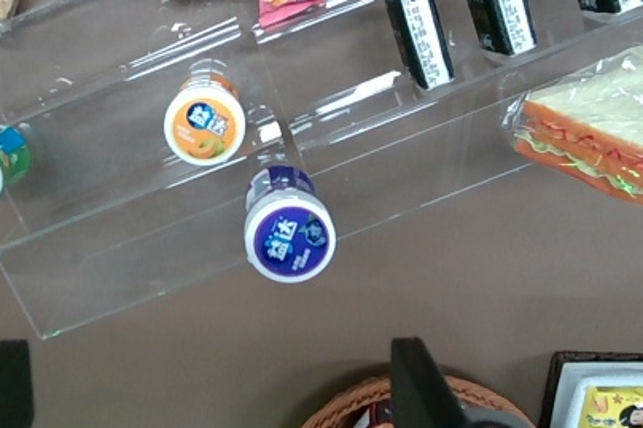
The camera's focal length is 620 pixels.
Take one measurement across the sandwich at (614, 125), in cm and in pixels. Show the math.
Actual size ≈ 10.1 cm
Endpoints: (595, 187), (640, 46)
Size in pixels = √((640 - 595)² + (187 - 46)²) = 148 px
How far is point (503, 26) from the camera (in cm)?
43.4
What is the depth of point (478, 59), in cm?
50.5
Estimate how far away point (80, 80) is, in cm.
57.4
